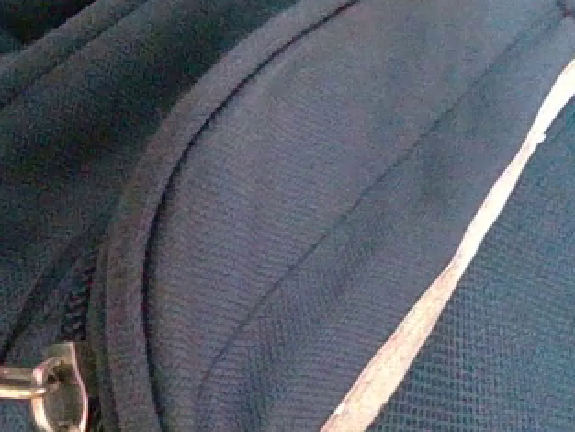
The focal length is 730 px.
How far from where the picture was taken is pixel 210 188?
105mm

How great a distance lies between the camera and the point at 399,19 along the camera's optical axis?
15.5 cm

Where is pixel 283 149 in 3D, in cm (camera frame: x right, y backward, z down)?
(-0.1, -12.1, -1.1)

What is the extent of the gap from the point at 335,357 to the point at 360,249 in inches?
0.89

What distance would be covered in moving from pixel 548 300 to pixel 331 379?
0.274ft

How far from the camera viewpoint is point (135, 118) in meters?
0.123

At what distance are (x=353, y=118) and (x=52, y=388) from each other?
0.077m

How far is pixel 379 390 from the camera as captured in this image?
127 millimetres

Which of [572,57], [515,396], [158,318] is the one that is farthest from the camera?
[572,57]

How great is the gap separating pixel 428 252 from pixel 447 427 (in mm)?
34

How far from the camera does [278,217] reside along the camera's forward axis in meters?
0.118

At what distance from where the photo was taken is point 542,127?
0.200 metres

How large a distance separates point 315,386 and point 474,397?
0.047 meters

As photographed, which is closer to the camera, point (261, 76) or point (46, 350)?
point (46, 350)

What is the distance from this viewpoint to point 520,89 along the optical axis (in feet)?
0.639

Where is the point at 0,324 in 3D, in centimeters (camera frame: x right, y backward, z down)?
(-4.2, -10.2, 1.6)

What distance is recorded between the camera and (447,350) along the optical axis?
0.479ft

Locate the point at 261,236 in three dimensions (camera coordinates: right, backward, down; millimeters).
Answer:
(-4, -113, 3)

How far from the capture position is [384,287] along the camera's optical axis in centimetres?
13.6

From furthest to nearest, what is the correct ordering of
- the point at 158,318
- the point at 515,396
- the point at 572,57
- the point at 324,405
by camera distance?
the point at 572,57 > the point at 515,396 > the point at 324,405 > the point at 158,318

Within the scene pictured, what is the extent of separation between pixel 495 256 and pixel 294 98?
0.070m

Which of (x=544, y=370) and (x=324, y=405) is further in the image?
(x=544, y=370)

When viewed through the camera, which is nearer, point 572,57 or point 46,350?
point 46,350
